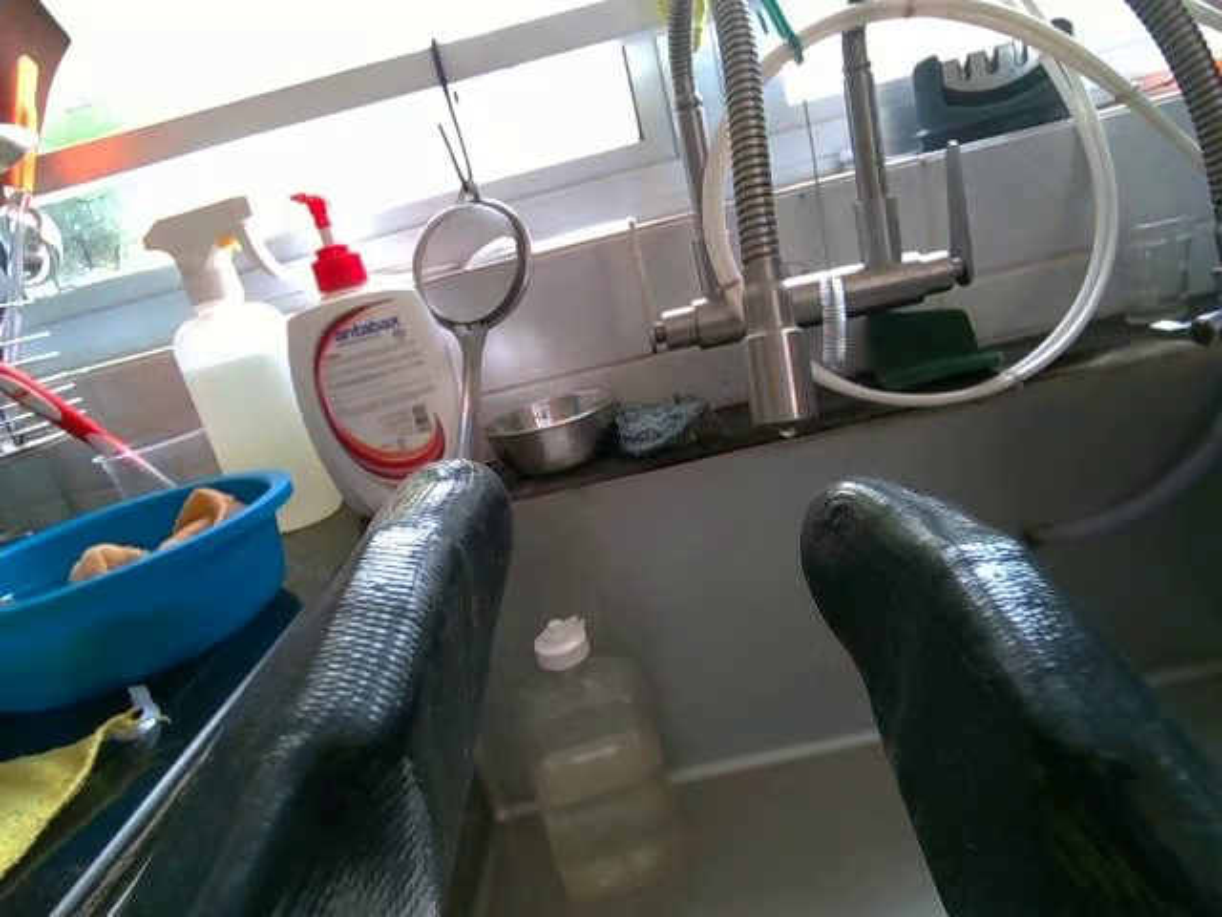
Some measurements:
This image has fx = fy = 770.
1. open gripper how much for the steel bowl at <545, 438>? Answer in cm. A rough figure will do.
Somewhere near 7 centimeters.
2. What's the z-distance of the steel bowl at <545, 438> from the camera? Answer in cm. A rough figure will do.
46 centimeters from the camera.
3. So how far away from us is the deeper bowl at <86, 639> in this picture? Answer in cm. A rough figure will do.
It's about 30 centimeters away.
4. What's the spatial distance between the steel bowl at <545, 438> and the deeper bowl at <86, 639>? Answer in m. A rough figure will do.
approx 0.24 meters
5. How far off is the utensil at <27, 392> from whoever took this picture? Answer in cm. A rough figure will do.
That's 43 centimeters.
